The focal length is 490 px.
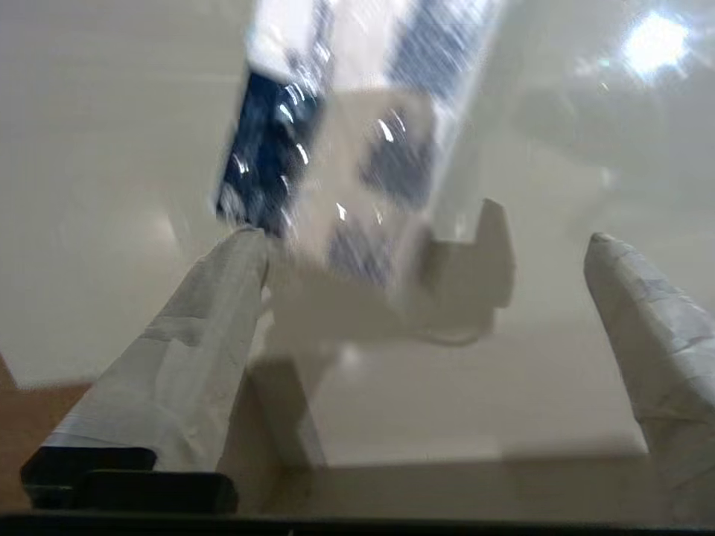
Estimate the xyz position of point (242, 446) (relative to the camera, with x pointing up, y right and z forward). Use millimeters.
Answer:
(-181, -116, 494)

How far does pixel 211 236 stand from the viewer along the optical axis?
0.914 feet

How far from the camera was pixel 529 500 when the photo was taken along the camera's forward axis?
46.7cm

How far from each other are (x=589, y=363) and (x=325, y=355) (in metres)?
0.26

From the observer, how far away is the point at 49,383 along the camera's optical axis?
34.6cm

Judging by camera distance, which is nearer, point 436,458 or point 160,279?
point 160,279

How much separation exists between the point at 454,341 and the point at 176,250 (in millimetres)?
281

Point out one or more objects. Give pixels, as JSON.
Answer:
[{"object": "packet", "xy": [353, 150]}]

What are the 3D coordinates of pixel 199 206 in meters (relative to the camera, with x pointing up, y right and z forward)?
(0.035, -0.088, 0.277)

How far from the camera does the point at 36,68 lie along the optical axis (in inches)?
10.93

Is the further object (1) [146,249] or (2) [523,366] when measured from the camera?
(2) [523,366]

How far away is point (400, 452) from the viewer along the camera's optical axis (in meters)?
0.52

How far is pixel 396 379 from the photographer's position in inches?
19.65

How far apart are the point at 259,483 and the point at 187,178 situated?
1.263 feet

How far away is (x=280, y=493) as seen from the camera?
0.55 m

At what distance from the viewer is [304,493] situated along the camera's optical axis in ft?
1.79

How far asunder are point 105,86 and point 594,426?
486mm
